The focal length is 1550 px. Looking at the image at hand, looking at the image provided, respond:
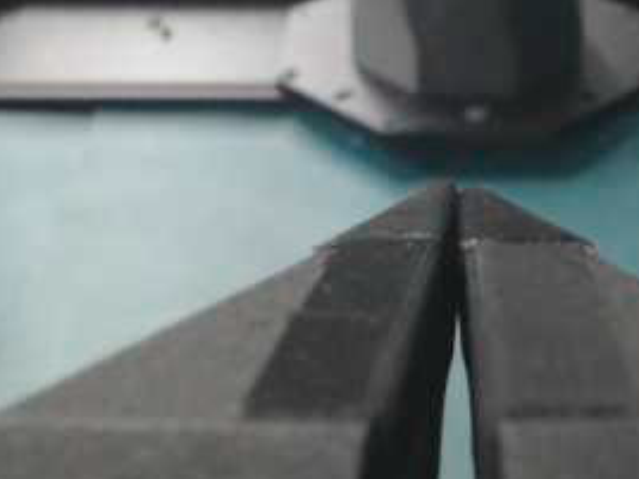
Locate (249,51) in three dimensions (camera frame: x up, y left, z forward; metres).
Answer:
(0.107, 0.040, 0.883)

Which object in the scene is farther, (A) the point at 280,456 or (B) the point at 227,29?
(B) the point at 227,29

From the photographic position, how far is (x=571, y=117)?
763mm

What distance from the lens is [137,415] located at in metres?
0.099

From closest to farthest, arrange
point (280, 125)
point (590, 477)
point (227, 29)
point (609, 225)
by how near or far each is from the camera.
point (590, 477)
point (609, 225)
point (280, 125)
point (227, 29)

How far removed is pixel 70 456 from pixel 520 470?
0.026 m

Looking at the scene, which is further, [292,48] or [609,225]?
[292,48]

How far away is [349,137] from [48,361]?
0.715 feet

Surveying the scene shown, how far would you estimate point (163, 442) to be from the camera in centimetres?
9.3

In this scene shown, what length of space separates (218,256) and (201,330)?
0.595 meters

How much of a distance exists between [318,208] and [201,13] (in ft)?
0.786

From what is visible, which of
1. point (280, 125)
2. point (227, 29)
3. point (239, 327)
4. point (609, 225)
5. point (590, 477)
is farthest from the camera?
point (227, 29)

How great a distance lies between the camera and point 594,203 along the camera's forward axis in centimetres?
72.1

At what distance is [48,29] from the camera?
0.921 metres

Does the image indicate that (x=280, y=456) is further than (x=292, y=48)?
No

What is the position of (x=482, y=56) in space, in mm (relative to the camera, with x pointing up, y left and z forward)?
(90, -80, 758)

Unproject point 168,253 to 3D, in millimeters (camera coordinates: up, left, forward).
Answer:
(-6, 68, 709)

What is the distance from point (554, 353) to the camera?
3.96 inches

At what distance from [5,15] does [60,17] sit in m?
0.034

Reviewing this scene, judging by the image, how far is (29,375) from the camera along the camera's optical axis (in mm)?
640

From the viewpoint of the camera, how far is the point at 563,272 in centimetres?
12.2

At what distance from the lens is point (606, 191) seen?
2.398 feet
